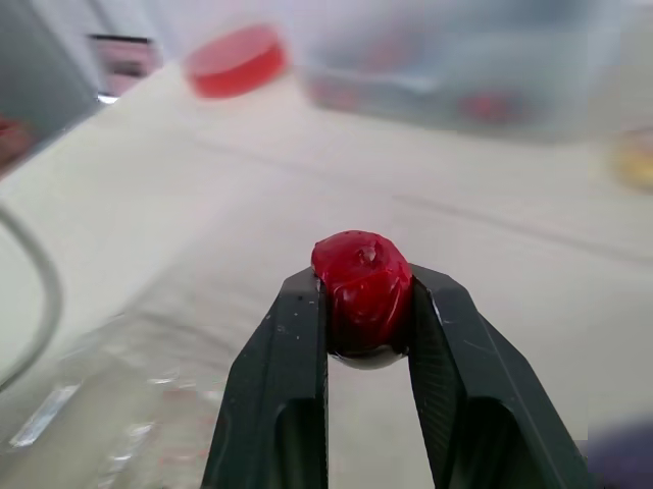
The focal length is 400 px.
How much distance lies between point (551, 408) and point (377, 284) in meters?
0.035

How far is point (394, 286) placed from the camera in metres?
0.078

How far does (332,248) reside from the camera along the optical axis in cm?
8.6

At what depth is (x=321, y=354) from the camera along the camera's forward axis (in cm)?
6.3

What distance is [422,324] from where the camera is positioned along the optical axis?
7.5 centimetres

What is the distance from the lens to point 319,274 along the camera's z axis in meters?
0.082

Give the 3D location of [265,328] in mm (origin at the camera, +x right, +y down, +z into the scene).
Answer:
(-11, 14, 69)

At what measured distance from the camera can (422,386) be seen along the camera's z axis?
74 millimetres

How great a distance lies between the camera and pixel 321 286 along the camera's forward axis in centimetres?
7.9

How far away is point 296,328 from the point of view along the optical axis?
2.63 inches

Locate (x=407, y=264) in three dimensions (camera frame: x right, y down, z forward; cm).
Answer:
(1.7, 0.4, 8.5)

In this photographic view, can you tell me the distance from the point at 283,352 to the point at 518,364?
1.46 inches

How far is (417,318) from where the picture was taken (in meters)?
0.079

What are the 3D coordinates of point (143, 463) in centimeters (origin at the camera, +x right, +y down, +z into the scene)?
(-12.7, 15.0, 27.1)
